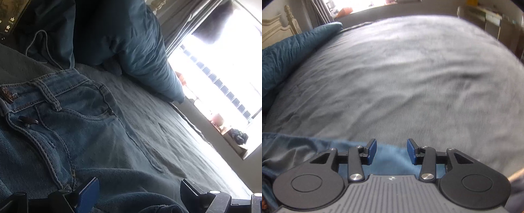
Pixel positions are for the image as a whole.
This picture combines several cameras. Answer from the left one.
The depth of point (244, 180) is 6.2 ft.
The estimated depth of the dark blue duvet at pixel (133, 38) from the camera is 1.7 ft.
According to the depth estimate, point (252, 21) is 7.3 ft from the camera.
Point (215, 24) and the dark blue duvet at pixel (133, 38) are 6.7 ft apart.
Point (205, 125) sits 6.8 ft from the camera.
